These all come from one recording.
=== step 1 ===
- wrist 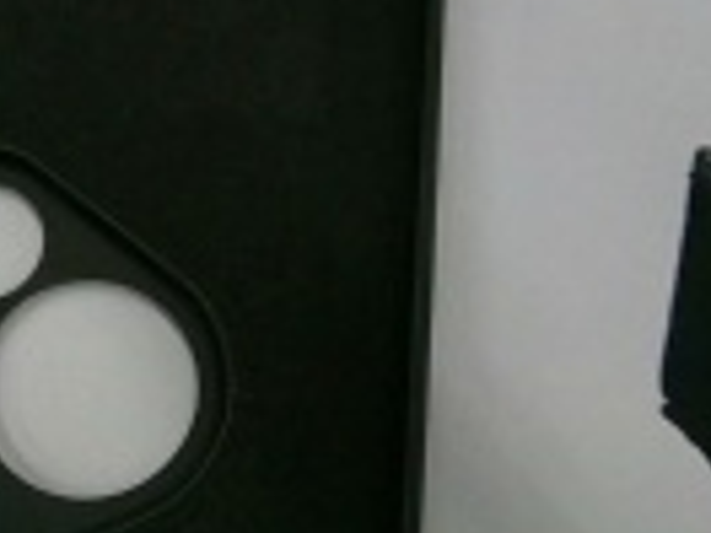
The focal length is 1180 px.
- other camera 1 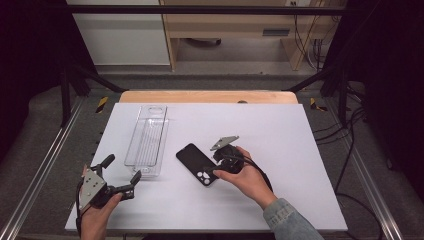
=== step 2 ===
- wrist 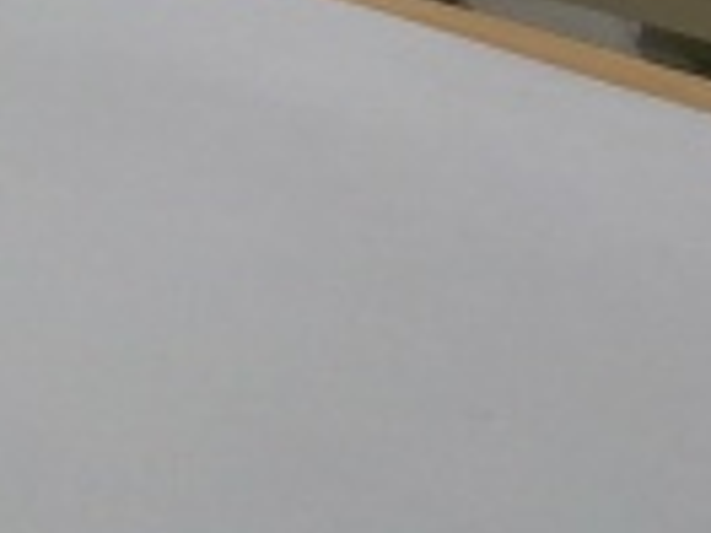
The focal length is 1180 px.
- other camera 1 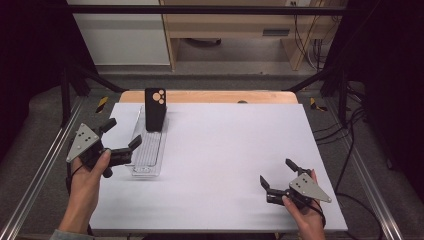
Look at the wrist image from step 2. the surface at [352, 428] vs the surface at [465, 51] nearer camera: The surface at [352, 428].
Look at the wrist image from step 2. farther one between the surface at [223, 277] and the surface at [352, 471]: The surface at [223, 277].
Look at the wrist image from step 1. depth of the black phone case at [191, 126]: 167 mm.
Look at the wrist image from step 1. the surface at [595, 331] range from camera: 168 mm.
